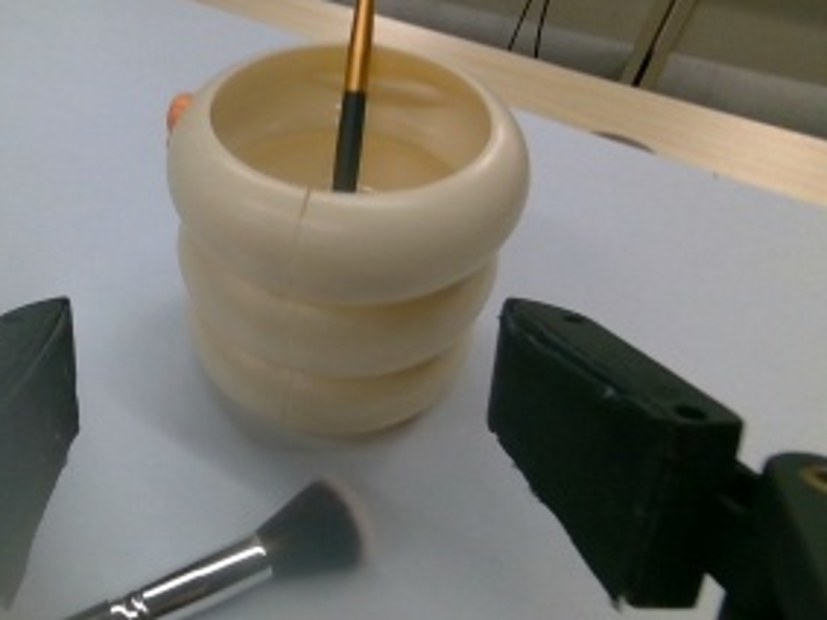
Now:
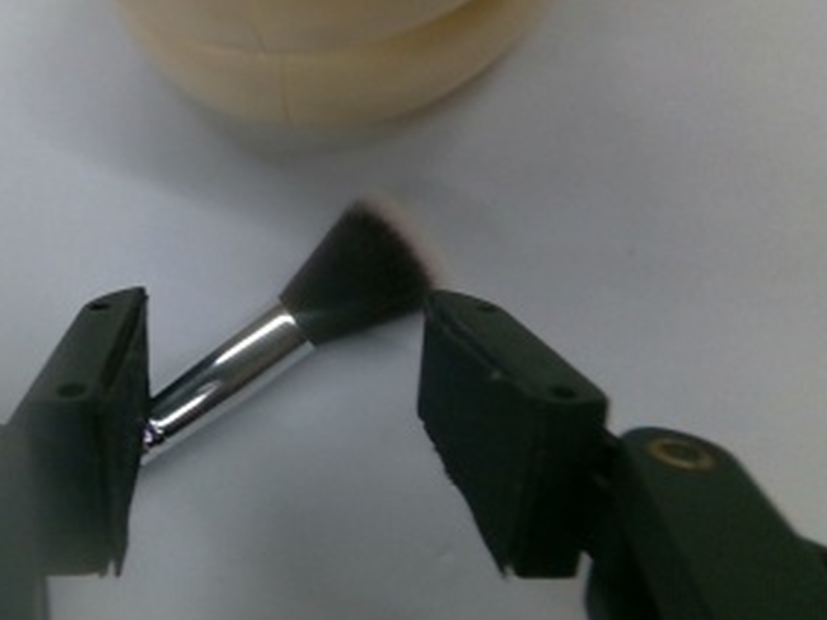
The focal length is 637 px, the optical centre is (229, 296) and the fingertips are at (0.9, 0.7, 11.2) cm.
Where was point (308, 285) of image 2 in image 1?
[281, 524]
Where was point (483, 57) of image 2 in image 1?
[410, 409]
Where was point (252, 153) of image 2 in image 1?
[249, 436]
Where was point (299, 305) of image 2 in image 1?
[272, 538]
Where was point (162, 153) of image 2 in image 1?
[187, 422]
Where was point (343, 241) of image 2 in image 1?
[308, 500]
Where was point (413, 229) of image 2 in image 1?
[354, 508]
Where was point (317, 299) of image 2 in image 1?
[281, 536]
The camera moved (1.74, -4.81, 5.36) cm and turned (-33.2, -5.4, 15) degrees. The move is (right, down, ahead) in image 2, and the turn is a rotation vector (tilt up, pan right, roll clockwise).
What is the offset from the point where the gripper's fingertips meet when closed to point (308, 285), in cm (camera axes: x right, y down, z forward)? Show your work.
Same point in image 1: (281, 524)
Lens distortion: small
Without the rotation = (281, 524) rotated by (33.2, 5.4, -15) degrees = (349, 118)
Shift in y = 118 - 285 = -167 px
Pixels from centre = 118 - 296 = -178 px
Depth = (focal length * move down - pixels from centre * move ahead) / shift = (637 * (-4.81) - (-178) * 5.36) / (-167) = (-3063.97 - (-954.08)) / (-167) = -2109.89 / (-167) = 12.6 cm
Right of the camera = (x - centre x) * depth / focal length = (308 - 229) * 12.6 / 637 = 1.6 cm
Down from the camera = (y - centre y) * depth / focal length = (285 - 296) * 12.6 / 637 = -0.2 cm
Offset = (right, down, depth) - fingertips = (1.6, -0.2, 12.6) - (0.9, 0.7, 11.2) = (0.7, -0.9, 1.4) cm
Between the fingers? no
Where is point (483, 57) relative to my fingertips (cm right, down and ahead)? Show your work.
Same point in image 1: (410, 409)
Lens distortion: small
Without the rotation = (410, 409) rotated by (33.2, 5.4, -15) degrees = (472, -45)
Shift in y = -45 - 57 = -102 px
Pixels from centre = -45 - 296 = -341 px
Depth = (focal length * move down - pixels from centre * move ahead) / shift = (637 * (-4.81) - (-341) * 5.36) / (-102) = (-3063.97 - (-1827.76)) / (-102) = -1236.21 / (-102) = 12.1 cm
Right of the camera = (x - centre x) * depth / focal length = (483 - 229) * 12.1 / 637 = 4.8 cm
Down from the camera = (y - centre y) * depth / focal length = (57 - 296) * 12.1 / 637 = -4.5 cm
Offset = (right, down, depth) - fingertips = (4.8, -4.5, 12.1) - (0.9, 0.7, 11.2) = (3.9, -5.2, 0.9) cm
Between the fingers? no
